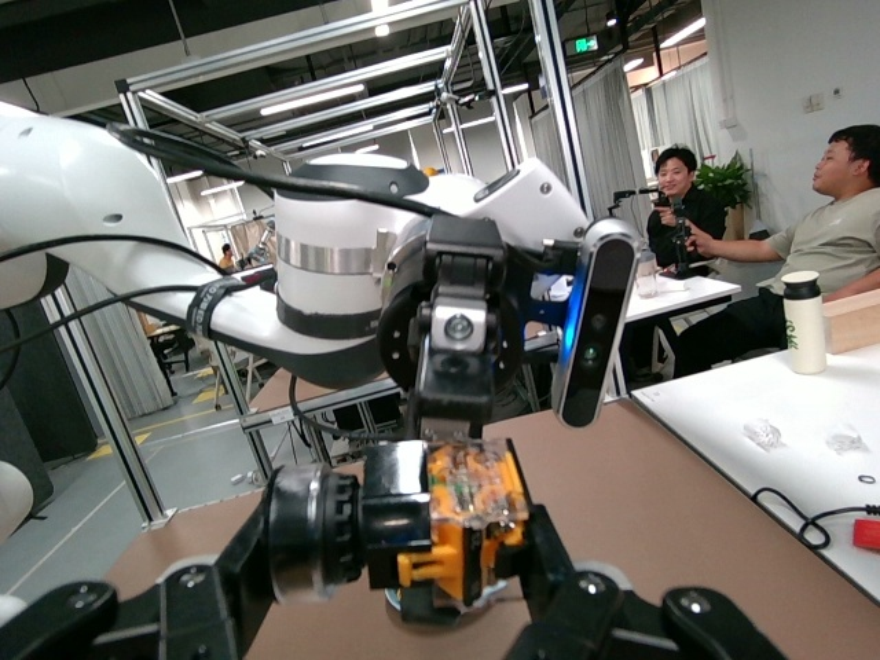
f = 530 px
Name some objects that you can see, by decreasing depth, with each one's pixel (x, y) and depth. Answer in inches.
white tumbler: [802, 293], 43.9 in
crumpled clear plastic: [766, 436], 38.0 in
crumpled clear plastic: [843, 437], 35.5 in

